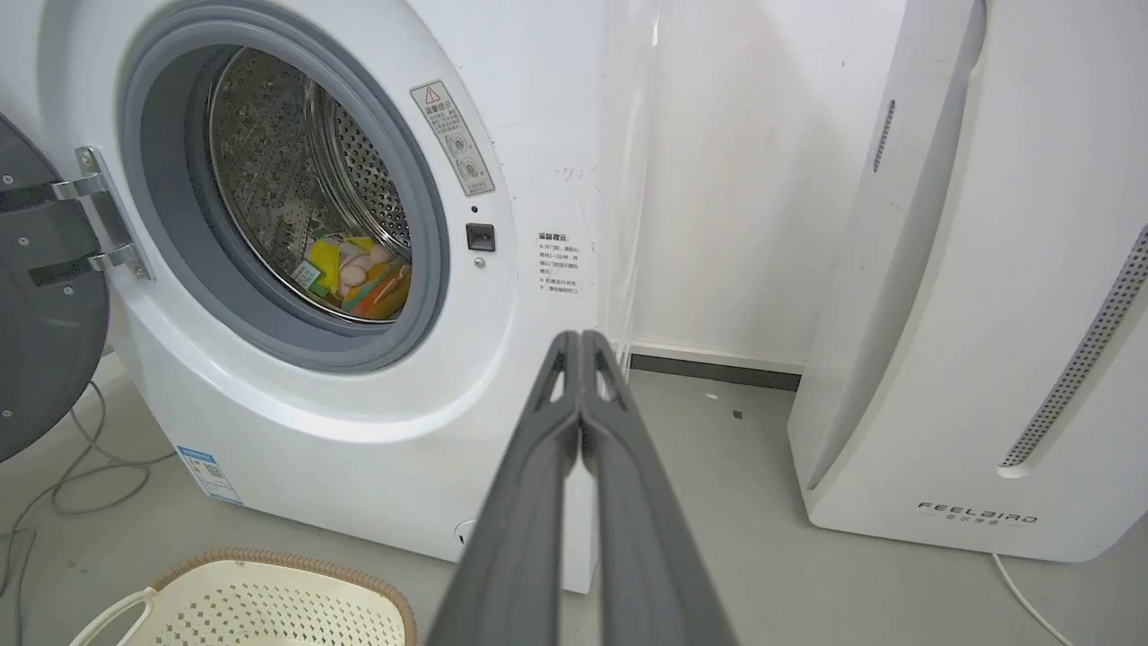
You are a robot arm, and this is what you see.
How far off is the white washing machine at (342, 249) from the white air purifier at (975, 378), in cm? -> 81.4cm
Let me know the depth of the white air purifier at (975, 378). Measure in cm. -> 45.3cm
